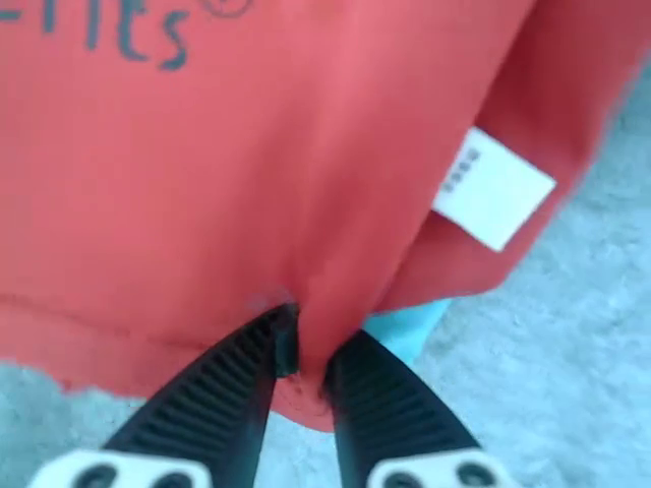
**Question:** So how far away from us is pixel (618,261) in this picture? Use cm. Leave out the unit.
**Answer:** 15.0

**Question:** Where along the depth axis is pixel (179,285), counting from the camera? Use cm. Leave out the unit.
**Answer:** 14.4

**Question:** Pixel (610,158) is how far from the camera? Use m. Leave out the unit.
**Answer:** 0.136

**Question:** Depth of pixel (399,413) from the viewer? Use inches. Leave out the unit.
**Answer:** 3.6

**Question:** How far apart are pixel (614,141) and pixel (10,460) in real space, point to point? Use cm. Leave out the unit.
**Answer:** 27.3

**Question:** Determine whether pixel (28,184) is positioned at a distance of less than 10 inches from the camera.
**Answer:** Yes

